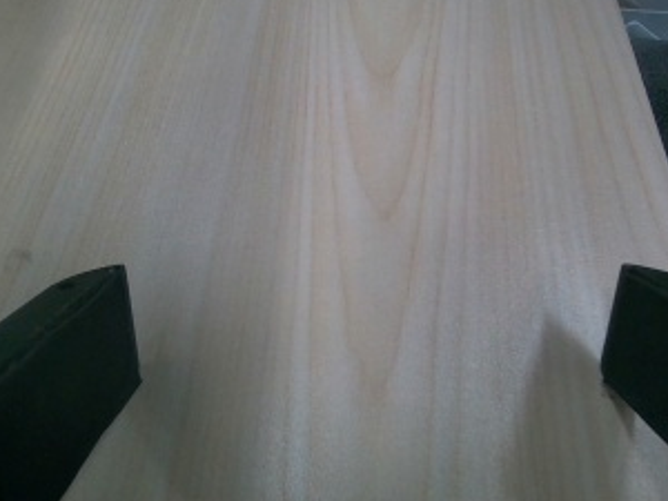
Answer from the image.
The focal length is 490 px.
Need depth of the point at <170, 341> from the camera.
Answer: 10.0 centimetres
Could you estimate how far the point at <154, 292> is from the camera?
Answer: 10.4 centimetres
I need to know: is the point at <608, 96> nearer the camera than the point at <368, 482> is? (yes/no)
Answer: no
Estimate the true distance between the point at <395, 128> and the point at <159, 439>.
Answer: 9.1 centimetres
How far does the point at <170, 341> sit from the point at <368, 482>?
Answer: 4.8 centimetres
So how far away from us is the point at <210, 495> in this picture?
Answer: 8.7 centimetres
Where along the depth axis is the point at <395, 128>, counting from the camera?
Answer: 12.6 centimetres
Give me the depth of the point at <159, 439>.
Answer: 9.1 centimetres
